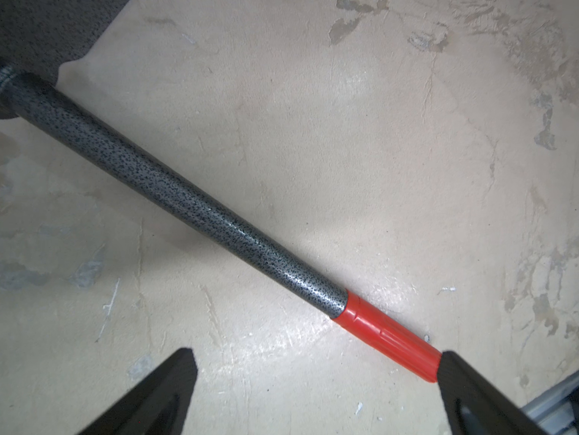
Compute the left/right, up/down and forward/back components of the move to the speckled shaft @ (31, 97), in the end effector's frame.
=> left 14.8 cm / up 8.1 cm / forward 8.0 cm
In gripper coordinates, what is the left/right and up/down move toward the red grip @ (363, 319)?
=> right 3.1 cm / down 5.6 cm
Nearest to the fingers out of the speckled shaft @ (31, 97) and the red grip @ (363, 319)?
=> red grip
